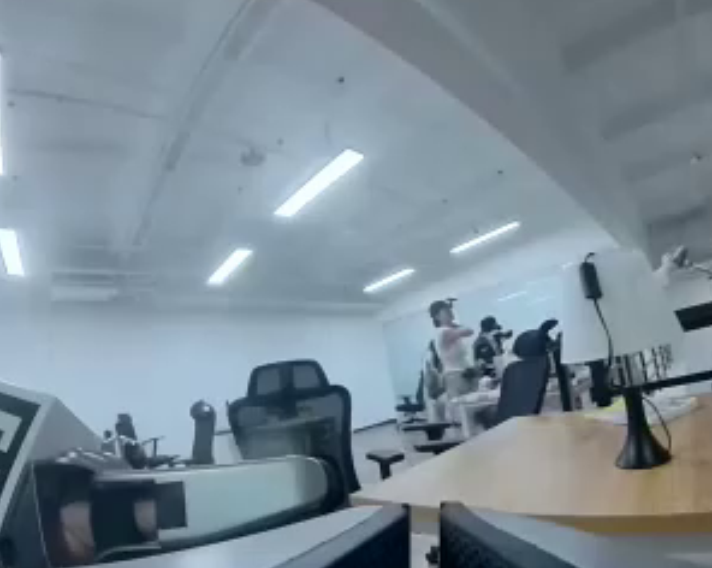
Subtracting the depth of point 222,131 from that of point 419,155 gives 0.86 meters.
Point 220,116 has a depth from the camera of 3.31 meters.
The distance between the lens and the lamp at 636,432 is 0.46 meters.
